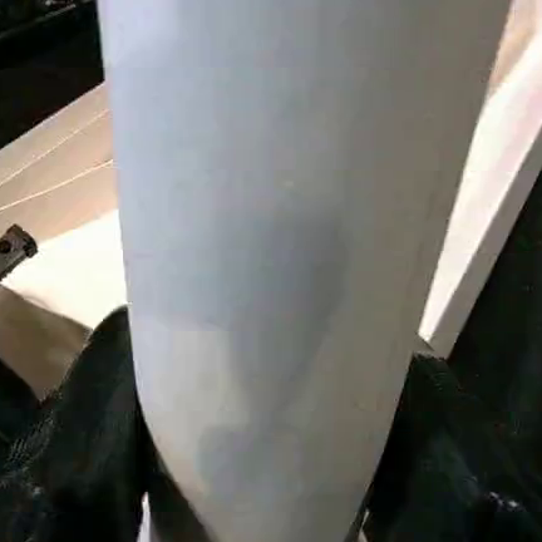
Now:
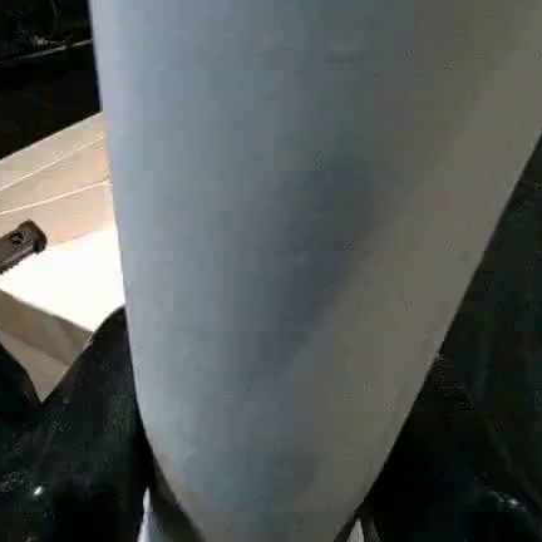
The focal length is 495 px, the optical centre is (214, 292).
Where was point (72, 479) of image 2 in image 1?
on the gripper
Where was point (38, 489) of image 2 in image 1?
on the gripper
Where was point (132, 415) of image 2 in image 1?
on the gripper
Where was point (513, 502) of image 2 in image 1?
on the gripper
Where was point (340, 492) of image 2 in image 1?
on the gripper
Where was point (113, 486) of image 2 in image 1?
on the gripper
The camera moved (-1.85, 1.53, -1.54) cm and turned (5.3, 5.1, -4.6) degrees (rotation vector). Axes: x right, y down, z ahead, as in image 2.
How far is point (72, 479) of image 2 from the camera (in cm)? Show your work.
In image 1: it moves with the camera, so can't triangulate
Estimated depth ≈ 5.6 cm
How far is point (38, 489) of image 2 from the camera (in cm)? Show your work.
In image 1: it moves with the camera, so can't triangulate
Estimated depth ≈ 5.4 cm
